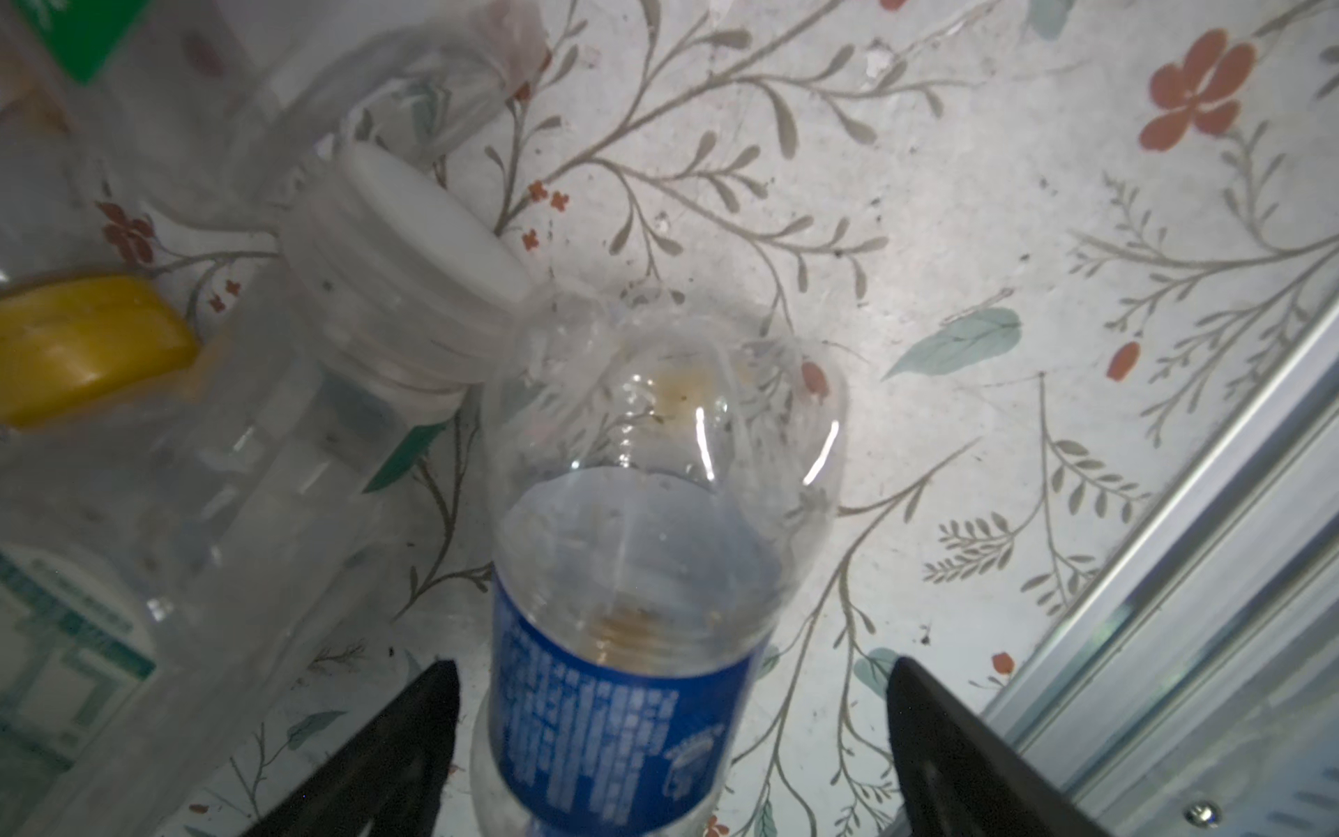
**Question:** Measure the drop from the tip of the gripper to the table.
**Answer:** 4.3 centimeters

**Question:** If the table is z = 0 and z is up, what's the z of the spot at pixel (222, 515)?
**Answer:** 5.0 centimeters

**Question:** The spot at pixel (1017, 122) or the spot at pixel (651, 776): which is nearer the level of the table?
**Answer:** the spot at pixel (1017, 122)

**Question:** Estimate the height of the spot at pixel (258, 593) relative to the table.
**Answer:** 5.0 centimeters

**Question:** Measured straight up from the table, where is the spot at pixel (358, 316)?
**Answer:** 4.0 centimeters

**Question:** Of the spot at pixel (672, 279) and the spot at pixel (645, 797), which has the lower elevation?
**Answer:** the spot at pixel (672, 279)

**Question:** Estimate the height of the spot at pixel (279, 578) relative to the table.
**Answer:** 4.8 centimeters

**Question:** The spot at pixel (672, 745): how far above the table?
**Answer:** 5.9 centimeters

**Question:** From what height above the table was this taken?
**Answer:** 11.1 centimeters

